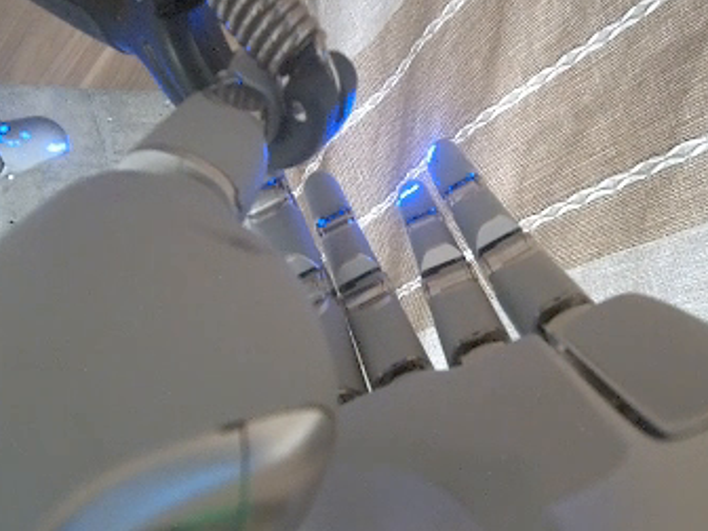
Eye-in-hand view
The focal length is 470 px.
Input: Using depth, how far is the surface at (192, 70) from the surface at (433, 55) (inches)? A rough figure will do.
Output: Approx. 16 inches
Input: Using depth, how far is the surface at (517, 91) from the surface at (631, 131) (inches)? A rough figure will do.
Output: Approx. 4 inches
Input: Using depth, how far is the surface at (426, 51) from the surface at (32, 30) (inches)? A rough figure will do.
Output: Approx. 16 inches
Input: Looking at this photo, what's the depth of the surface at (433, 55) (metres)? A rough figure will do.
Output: Approx. 0.48 metres
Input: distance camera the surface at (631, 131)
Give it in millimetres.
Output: Approx. 362 millimetres
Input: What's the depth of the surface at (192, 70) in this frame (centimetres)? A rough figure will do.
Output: Approx. 12 centimetres
